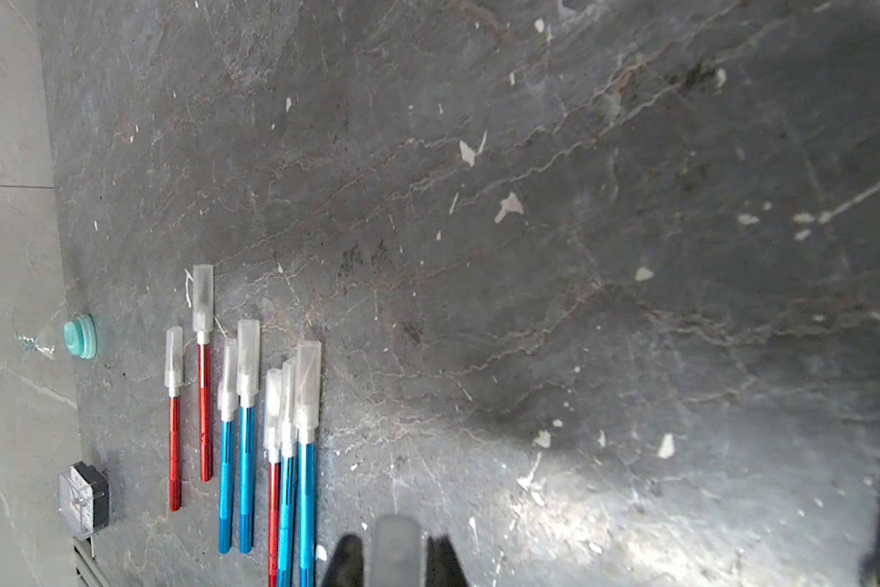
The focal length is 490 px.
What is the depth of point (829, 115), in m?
0.107
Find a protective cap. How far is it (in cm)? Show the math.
Location: (201, 276)
Opposite edges: (202, 264), (202, 344)
Span in the image = 344 - 264 = 80 px
Actual span ≈ 4.8 cm
Distance from the camera = focal length × actual span / span in the image = 490 × 4.8 / 80 = 29.4 cm
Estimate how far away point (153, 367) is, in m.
0.393
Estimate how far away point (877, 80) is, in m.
0.102
